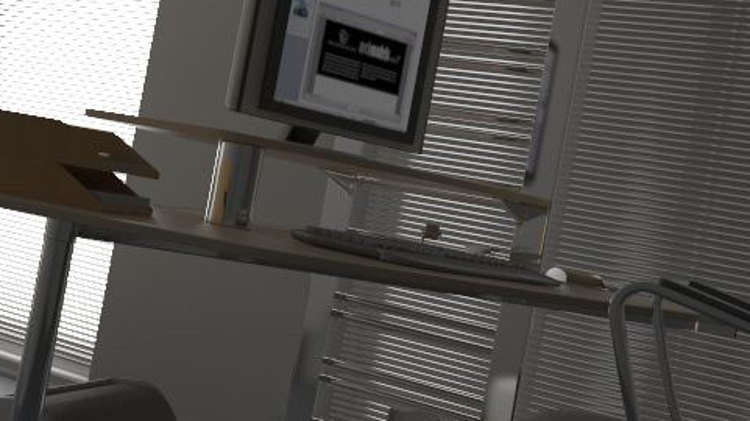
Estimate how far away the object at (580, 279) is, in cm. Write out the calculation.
Opposite edges: (545, 273), (605, 283)
Real size ≈ 11.9 cm
Apparent size = √((605 - 545)² + (283 - 273)²) = 61 px
Focal length ≈ 1380 px
Depth = focal length × real size / apparent size = 1380 × 11.9 / 61 = 269.2 cm
